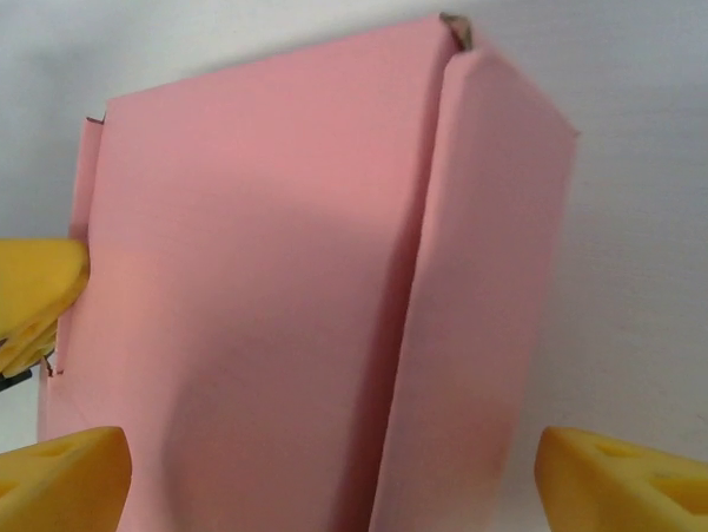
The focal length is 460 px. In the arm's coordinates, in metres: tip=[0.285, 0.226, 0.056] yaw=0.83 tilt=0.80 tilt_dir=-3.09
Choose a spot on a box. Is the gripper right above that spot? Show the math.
Box: at (262, 308)
Going straight down, the gripper lands at: (338, 445)
Offset right in the image ≈ -0.008 m
Offset up in the image ≈ 0.028 m
Image right, in the arm's axes = (cos(yaw), sin(yaw)) = (cos(0.83), sin(0.83)) = (0.675, 0.738)
Image up, in the arm's axes = (-sin(yaw), cos(yaw)) = (-0.738, 0.675)
Move = offset right · image right + offset up · image up = -0.008 · (0.675, 0.738) + 0.028 · (-0.738, 0.675) = (-0.026, 0.013) m
Target = tip + move = (0.285, 0.226) + (-0.026, 0.013) = (0.259, 0.239) m
Distance to move = √((-0.026)² + 0.013²) = 0.029 m
Lined up (within 0.02 m)? 0.029 ≥ 0.02, so no
